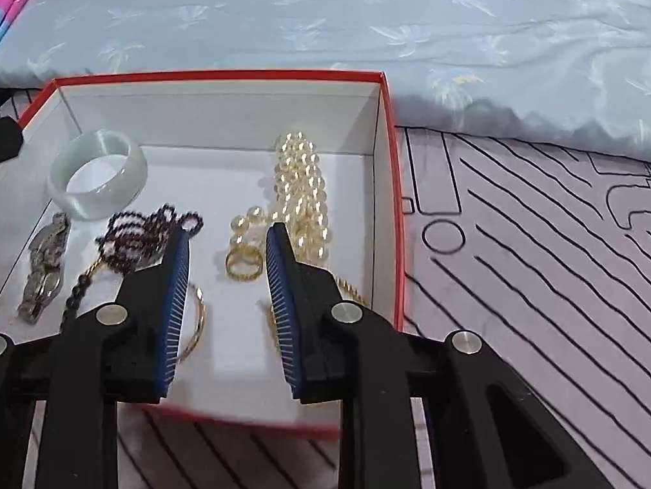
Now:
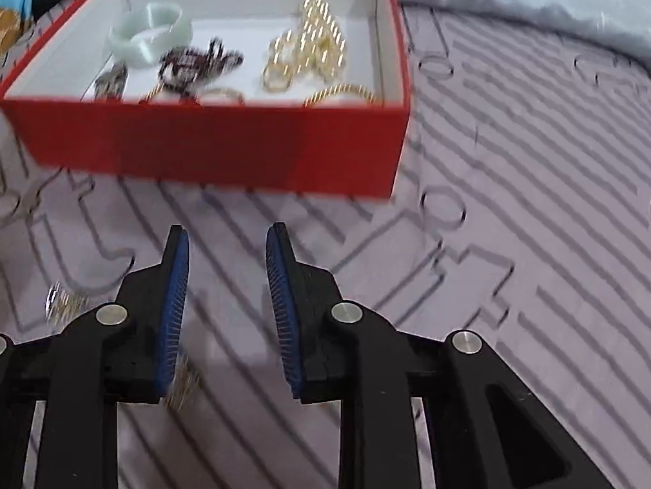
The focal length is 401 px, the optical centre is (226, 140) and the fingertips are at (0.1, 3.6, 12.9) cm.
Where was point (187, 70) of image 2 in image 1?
[131, 250]
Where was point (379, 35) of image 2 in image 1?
[376, 191]
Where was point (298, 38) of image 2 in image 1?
[269, 213]
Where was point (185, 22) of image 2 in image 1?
[137, 163]
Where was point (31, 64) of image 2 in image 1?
out of view
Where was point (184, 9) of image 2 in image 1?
[135, 146]
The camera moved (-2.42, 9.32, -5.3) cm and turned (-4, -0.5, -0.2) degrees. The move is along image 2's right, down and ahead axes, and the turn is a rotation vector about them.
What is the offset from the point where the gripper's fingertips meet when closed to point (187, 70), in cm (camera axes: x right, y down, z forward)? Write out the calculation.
Same point in image 1: (131, 250)
Lens distortion: small
With the camera's turn undone = (131, 250) rotated by (4, 0.5, 0.2) degrees = (136, 220)
Shift in y = 220 − 70 = 150 px
Pixels from centre = 220 − 140 = 80 px
Depth = (focal length × move down − pixels from centre × move ahead) ÷ shift = (401 × 9.32 − 80 × (-5.3)) ÷ 150 = (3737.32 − (-424)) ÷ 150 = 4161.32 ÷ 150 = 27.7 cm
Right of the camera = (x − centre x) × depth ÷ focal length = (187 − 226) × 27.7 ÷ 401 = -2.7 cm
Down from the camera = (y − centre y) × depth ÷ focal length = (70 − 140) × 27.7 ÷ 401 = -4.8 cm
From the fingertips = (right, down, depth) − fingertips = (-2.7, -4.8, 27.7) − (0.1, 3.6, 12.9) = (-2.8, -8.4, 14.8) cm
Between the fingers? no
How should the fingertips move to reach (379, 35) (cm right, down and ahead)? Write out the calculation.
Same point in image 1: (376, 191)
Lens distortion: too large to triangulate
Depth ≈ 27.4 cm
Right of the camera ≈ 11.4 cm
Down from the camera ≈ -7.8 cm
From the fingertips = (right, down, depth) − fingertips = (11.4, -7.8, 27.4) − (0.1, 3.6, 12.9) = (11.3, -11.4, 14.5) cm
Between the fingers? no
